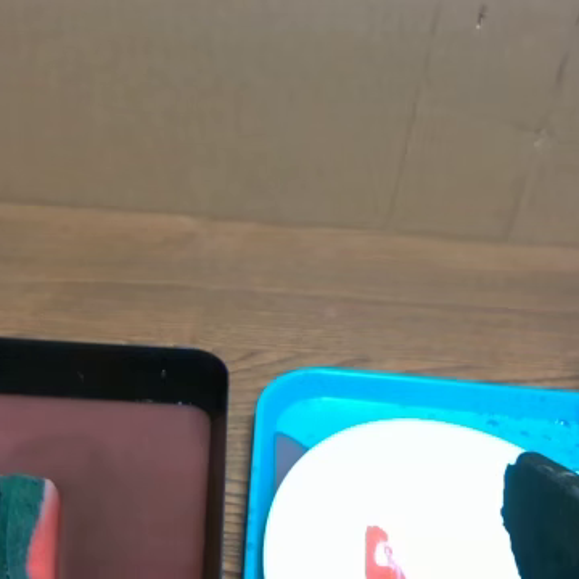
Query: From the fingertips, how far forward (along the gripper axis) is the light blue plate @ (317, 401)?
A. 13.6 inches
B. 8.5 inches
Result: B
Query: How far should the hand move laterally to line up with the light blue plate?
A. 1.7 inches right
B. 1.7 inches left
Result: A
